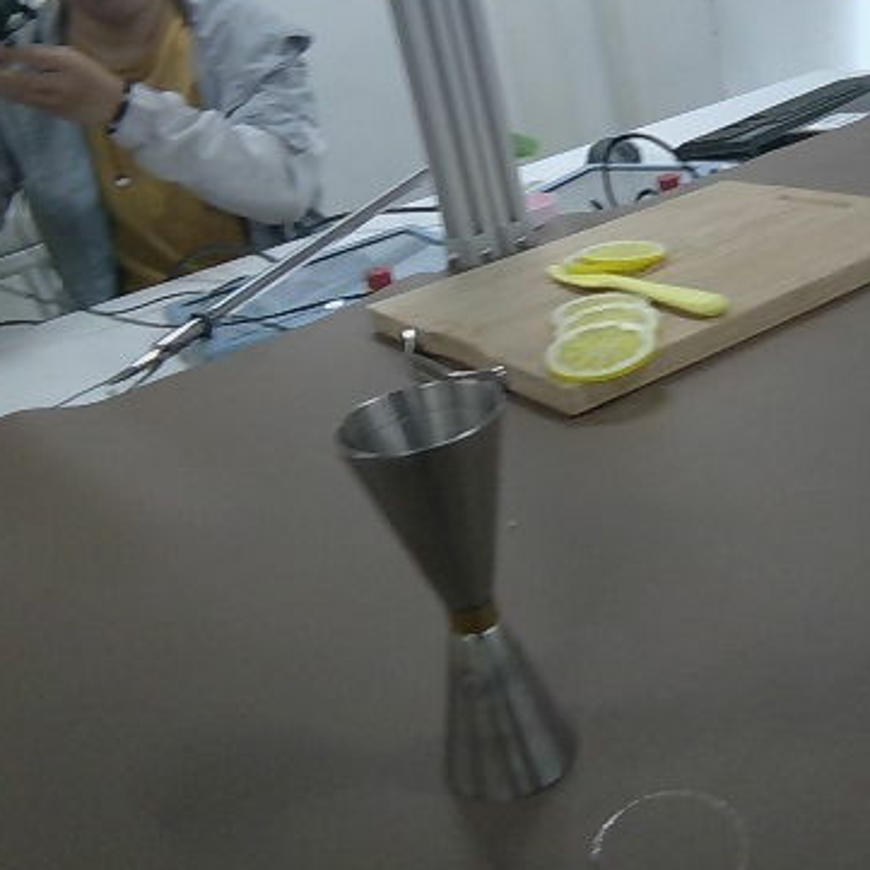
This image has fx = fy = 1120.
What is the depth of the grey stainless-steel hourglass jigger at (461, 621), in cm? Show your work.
Real size: about 12.2 cm
Edges: (414, 388), (498, 798)
Size in the image = sqrt((498 - 414)^2 + (798 - 388)^2) = 419 px
Depth = focal length * real size / size in the image = 1120 * 12.2 / 419 = 32.6 cm
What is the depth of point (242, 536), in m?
0.504
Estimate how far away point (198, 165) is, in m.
1.339
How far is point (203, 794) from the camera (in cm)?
34.8
